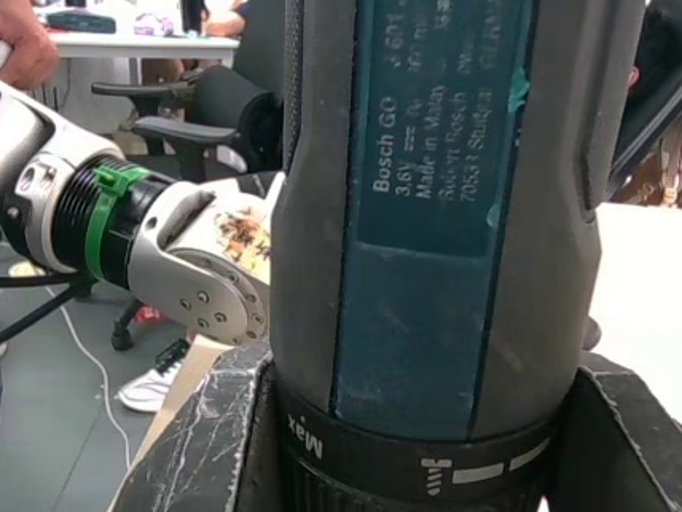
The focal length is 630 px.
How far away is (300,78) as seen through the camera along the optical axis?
0.064 m

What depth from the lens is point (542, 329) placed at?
6.3 centimetres

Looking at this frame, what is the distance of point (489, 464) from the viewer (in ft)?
0.220

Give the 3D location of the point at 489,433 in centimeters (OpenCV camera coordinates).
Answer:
(1.6, 1.9, 6.5)

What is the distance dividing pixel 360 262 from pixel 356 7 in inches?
0.93

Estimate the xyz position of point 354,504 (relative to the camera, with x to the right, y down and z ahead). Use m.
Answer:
(0.002, 0.028, 0.070)

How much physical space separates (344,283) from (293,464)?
27 millimetres

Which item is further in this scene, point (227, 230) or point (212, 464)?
point (227, 230)

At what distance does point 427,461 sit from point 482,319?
0.017m

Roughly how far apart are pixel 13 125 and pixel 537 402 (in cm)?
27.6

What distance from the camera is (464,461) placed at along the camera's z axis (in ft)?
0.216

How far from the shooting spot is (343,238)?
6.2 centimetres

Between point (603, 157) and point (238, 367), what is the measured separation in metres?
0.047

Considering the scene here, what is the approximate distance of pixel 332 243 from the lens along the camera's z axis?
62 mm

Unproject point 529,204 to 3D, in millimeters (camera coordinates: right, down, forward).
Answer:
(18, -5, 58)

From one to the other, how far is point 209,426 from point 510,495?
3.6cm

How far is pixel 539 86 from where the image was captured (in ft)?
0.184

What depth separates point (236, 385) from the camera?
72mm

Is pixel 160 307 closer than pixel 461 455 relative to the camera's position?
No

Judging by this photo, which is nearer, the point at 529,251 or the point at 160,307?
the point at 529,251

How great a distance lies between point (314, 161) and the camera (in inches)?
2.46
